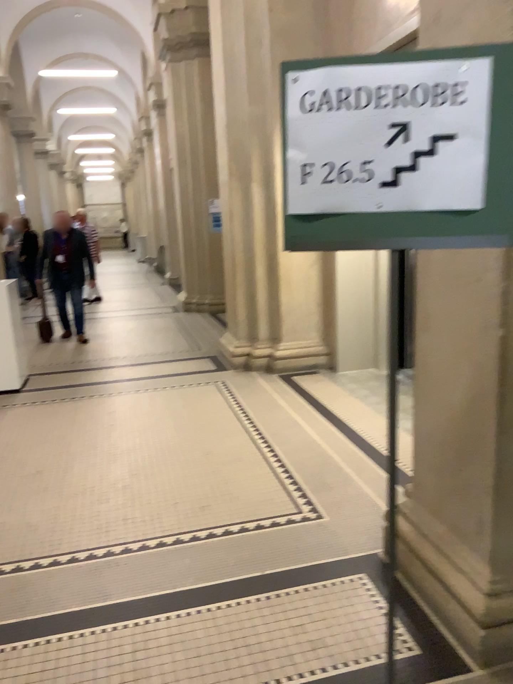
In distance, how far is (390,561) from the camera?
2488 millimetres

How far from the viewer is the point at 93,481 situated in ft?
11.1

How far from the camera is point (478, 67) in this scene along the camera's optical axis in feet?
3.75

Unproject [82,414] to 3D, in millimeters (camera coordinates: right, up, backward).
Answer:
(-1387, -589, -4535)

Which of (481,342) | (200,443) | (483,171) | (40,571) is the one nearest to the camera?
(483,171)

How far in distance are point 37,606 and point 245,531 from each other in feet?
3.17

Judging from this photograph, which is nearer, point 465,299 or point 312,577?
point 465,299

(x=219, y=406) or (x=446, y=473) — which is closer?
(x=446, y=473)

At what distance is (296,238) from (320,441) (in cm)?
273

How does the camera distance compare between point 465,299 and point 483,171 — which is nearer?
point 483,171

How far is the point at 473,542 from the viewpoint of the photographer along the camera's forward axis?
202cm

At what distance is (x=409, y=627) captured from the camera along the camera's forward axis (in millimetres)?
2086

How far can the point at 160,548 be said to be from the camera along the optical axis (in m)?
2.65

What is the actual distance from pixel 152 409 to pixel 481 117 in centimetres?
380

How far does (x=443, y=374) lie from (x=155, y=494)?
5.91ft

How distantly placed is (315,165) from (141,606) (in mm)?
1848

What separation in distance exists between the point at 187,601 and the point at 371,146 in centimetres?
187

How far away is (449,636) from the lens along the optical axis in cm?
202

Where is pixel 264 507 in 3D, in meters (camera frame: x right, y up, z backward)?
(0.04, -0.88, -3.00)

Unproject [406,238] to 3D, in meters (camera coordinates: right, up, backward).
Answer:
(0.32, 0.22, -1.24)

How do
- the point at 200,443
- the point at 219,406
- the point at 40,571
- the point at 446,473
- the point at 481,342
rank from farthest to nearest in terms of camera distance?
the point at 219,406 > the point at 200,443 > the point at 40,571 > the point at 446,473 > the point at 481,342

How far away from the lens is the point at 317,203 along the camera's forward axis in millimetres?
1263

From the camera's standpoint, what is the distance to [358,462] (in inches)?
137
